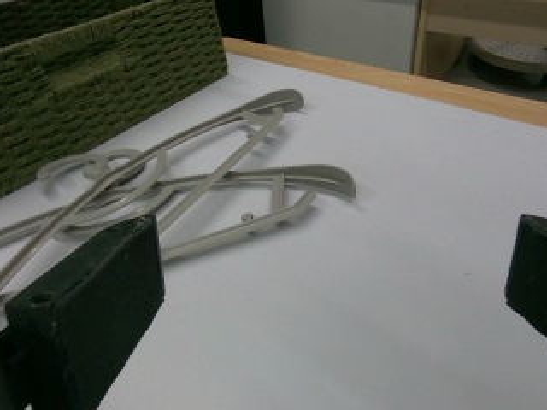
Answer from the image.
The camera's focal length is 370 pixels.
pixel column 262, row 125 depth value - 41.7 centimeters
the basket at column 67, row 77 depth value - 39.5 centimeters
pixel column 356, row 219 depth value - 30.2 centimeters
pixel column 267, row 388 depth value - 21.5 centimeters
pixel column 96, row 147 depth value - 44.3 centimeters
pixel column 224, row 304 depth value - 26.0 centimeters
